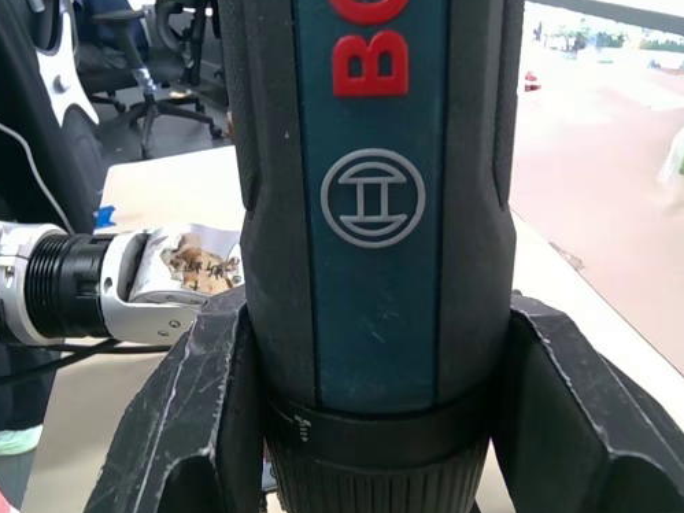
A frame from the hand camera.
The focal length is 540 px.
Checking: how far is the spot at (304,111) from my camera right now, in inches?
I'd say 2.3in.

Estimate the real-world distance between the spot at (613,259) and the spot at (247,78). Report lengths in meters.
About 0.420m apart.

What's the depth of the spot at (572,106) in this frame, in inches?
The depth is 27.8in.

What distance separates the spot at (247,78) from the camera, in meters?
The camera is 0.061m from the spot at (247,78).

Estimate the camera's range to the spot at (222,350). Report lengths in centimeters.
Estimated at 6.9cm.

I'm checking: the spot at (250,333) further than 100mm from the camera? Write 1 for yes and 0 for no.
0

